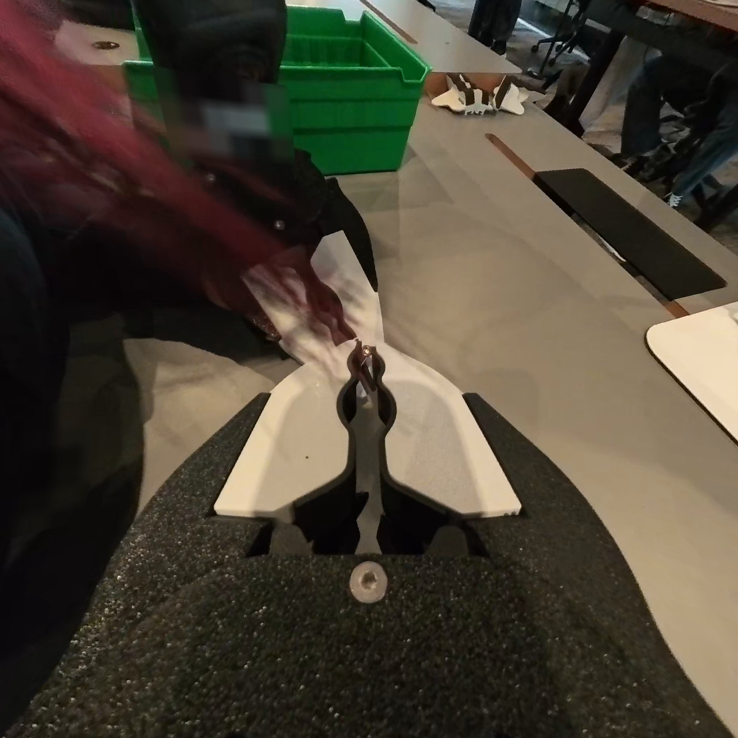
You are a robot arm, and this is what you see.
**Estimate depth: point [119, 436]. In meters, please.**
0.197 meters

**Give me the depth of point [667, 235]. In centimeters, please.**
39.5 centimeters

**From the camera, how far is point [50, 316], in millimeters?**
184 millimeters

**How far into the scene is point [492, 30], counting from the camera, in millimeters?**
2544 millimeters

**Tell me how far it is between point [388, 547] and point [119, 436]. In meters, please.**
0.182 meters

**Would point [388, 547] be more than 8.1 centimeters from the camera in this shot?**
yes

